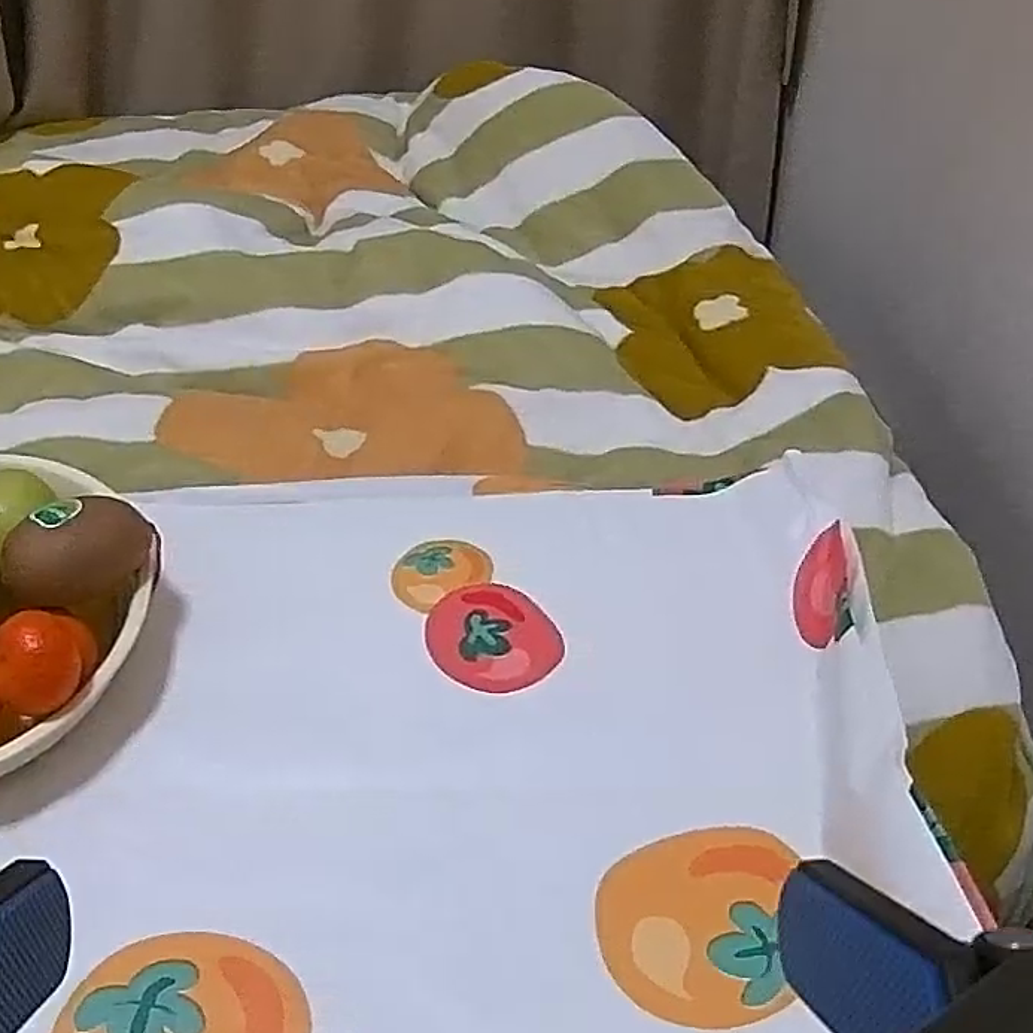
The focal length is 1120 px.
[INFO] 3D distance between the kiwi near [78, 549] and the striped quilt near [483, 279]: 63.3 cm
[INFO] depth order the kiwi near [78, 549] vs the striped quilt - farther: the striped quilt
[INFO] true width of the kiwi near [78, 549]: 4.3 cm
